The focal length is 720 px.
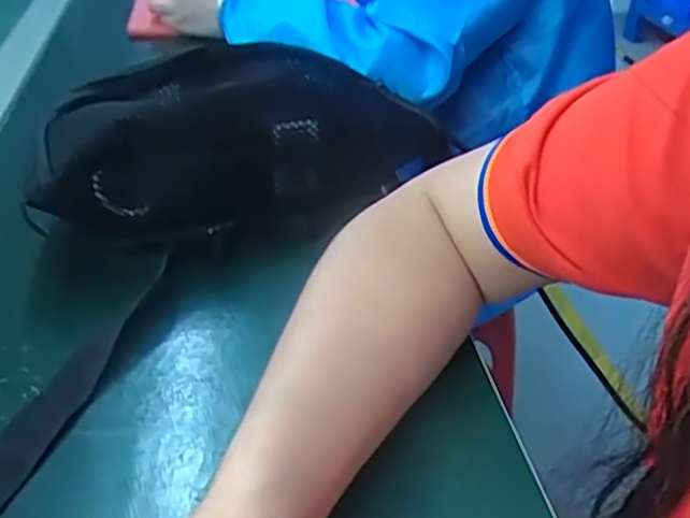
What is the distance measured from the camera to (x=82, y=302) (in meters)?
0.415

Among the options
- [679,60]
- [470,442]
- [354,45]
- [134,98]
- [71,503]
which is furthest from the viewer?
[354,45]

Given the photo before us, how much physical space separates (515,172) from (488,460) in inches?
4.99

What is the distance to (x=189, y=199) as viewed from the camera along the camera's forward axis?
1.494 ft

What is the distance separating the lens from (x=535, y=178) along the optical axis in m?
0.295

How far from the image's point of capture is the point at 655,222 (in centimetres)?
26.3

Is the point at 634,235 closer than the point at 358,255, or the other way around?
the point at 634,235

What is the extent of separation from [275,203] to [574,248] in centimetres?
23.2

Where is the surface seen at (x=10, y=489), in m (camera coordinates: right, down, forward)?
(-0.137, 0.094, 0.294)

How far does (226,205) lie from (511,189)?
215 millimetres

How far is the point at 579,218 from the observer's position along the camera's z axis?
28.0 centimetres

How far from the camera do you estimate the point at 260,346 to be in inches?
14.65

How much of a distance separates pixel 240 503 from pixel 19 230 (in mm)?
248

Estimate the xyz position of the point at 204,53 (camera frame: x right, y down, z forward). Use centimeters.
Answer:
(-9.2, -13.5, 47.2)

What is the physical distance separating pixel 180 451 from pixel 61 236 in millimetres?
165

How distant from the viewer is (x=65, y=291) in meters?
0.415

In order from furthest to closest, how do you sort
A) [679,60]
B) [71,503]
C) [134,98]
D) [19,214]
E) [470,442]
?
[134,98] → [19,214] → [470,442] → [71,503] → [679,60]

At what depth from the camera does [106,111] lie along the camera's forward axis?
1.401 feet

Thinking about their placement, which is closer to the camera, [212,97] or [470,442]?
[470,442]

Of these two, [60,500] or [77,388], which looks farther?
[77,388]

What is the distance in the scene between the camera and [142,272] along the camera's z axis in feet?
1.406

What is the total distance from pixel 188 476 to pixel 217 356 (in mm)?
75

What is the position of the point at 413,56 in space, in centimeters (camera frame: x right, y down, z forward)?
(5.7, -16.9, 60.1)
